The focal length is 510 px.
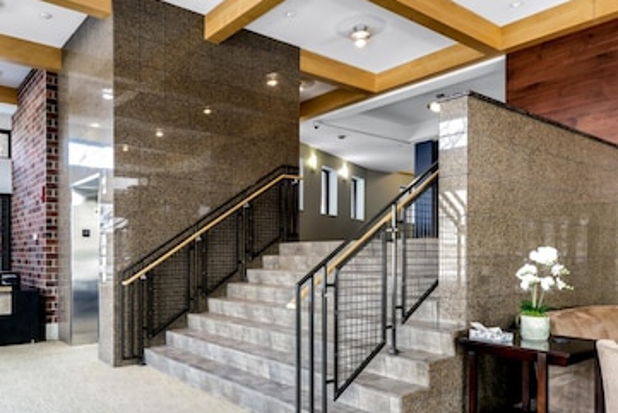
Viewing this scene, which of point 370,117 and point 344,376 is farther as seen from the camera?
point 370,117

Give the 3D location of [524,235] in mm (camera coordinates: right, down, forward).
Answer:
(1677, 250, 4170)

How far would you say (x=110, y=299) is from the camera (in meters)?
5.37

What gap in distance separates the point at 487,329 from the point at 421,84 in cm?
510

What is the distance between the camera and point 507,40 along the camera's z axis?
6.54m

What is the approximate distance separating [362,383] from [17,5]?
5468mm

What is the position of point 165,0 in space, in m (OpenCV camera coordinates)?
(-1.66, -2.32, 5.88)

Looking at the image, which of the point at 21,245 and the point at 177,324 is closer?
the point at 177,324

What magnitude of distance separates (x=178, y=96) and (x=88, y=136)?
1.22m

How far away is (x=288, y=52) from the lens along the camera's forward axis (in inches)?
279

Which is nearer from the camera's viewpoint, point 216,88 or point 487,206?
point 487,206

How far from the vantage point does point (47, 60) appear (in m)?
6.66

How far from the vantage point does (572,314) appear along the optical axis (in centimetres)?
425

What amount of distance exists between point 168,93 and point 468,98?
3.53 metres

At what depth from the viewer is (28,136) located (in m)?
7.65

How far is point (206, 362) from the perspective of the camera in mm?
4638

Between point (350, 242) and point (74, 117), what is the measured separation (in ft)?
14.4

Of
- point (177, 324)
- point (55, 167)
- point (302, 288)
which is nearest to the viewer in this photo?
point (302, 288)

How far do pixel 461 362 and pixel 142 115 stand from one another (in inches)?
164

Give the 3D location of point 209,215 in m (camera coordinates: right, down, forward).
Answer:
(-1.23, 0.12, 6.10)

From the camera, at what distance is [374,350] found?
359 cm

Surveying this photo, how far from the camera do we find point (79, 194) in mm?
6351

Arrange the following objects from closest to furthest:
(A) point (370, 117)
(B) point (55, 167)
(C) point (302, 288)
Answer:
(C) point (302, 288)
(B) point (55, 167)
(A) point (370, 117)
